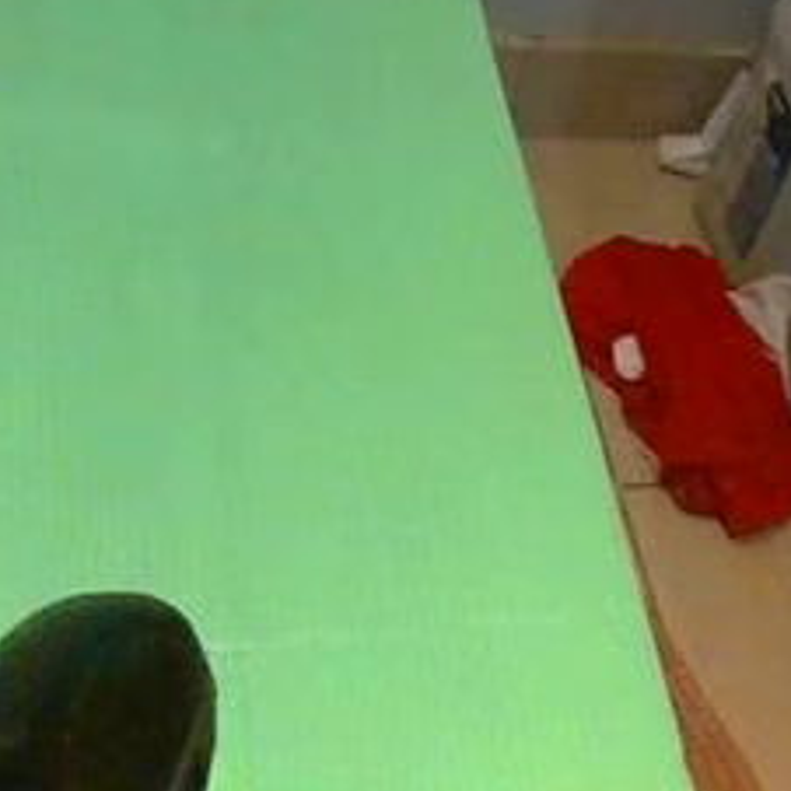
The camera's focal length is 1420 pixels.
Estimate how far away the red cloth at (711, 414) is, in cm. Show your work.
Real size ~ 24.3 cm
Endpoints: (607, 243), (778, 524)
Size in the image = sqrt((778 - 607)**2 + (524 - 243)**2) = 329 px
Distance = focal length * real size / size in the image = 1420 * 24.3 / 329 = 104.9 cm
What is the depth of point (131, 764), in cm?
8.7
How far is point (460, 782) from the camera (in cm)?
27.0
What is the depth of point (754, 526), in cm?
97.2
